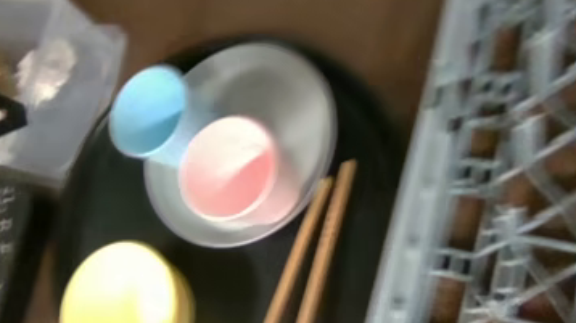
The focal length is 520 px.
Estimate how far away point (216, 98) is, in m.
0.501
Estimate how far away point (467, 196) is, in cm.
38.1
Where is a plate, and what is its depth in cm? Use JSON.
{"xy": [253, 81], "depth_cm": 48.9}
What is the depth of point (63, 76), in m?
0.599
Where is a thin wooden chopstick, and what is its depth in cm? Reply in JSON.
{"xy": [335, 216], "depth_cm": 41.5}
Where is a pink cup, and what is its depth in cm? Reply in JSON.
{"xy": [238, 185], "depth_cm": 39.4}
